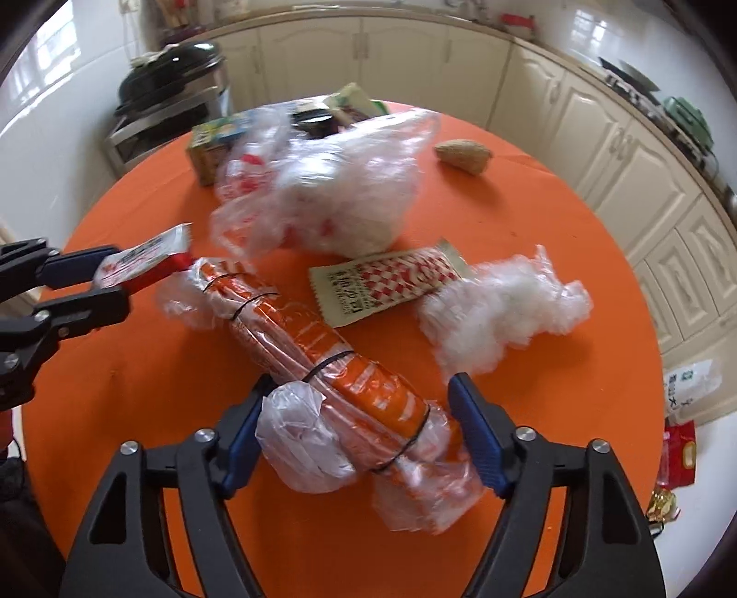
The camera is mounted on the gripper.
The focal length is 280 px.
What is the depth value of the surface at x=434, y=160? In mm, please. A rough figure will do. -> 191 millimetres from the camera.
Can you measure the surface at x=326, y=376 to the surface at x=482, y=150? In mm, please. A rough figure will do. -> Looks like 184 millimetres.
Quick check: how far is the surface at x=507, y=124 from the surface at x=157, y=105? In mm, please. A rough figure will do. -> My estimate is 1565 millimetres.
Can you measure the surface at x=180, y=399 to the surface at x=292, y=255? In mm, please. A rough figure will do. -> Roughly 93 millimetres in a straight line.
how far away is the surface at x=180, y=399 from the camera in this shot
In mm, please. A rough figure will do. -> Depth: 107 millimetres.
Tell me how far into the scene the surface at x=292, y=255 sits, measured from the camera. In mm, please. A rough figure will do. -> It's roughly 144 millimetres from the lens.
Give me the depth of the surface at x=482, y=150. In mm, please. A rough figure will do. -> 170 millimetres, roughly.
